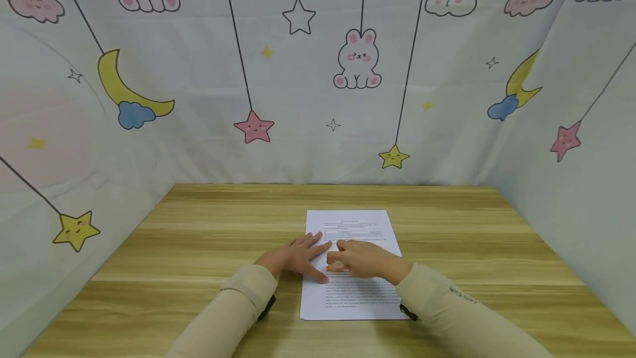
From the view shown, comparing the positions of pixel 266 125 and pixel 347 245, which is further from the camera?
pixel 266 125

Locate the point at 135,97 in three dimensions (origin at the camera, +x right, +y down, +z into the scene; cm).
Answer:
(-46.2, -22.2, 60.1)

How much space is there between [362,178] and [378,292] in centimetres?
39.0

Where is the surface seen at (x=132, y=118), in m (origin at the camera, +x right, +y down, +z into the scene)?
(-0.474, -0.168, 0.608)

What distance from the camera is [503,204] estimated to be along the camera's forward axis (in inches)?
27.13

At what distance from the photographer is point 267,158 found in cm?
72.9

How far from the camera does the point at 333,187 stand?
30.73 inches

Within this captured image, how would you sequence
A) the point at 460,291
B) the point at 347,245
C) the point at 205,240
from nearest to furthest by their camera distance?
the point at 460,291
the point at 347,245
the point at 205,240

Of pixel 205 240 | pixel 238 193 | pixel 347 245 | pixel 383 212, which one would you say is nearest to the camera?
pixel 347 245

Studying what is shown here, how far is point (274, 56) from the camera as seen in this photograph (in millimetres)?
562

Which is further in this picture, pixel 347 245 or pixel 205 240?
pixel 205 240

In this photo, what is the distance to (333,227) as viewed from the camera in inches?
24.22

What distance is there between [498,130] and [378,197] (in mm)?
375

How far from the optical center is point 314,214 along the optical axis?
0.659 m

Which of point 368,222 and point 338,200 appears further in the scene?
point 338,200

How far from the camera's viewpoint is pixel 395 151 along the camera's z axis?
2.363 feet

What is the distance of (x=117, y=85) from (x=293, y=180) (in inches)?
19.78

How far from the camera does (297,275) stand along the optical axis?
49.7 cm

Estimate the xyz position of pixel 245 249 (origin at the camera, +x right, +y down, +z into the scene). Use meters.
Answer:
(-0.175, 0.177, 0.553)

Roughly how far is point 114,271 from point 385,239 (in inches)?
23.17

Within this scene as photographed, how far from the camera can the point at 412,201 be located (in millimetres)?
711

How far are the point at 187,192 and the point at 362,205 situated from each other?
0.524 meters

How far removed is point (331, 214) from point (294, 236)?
12.3 cm
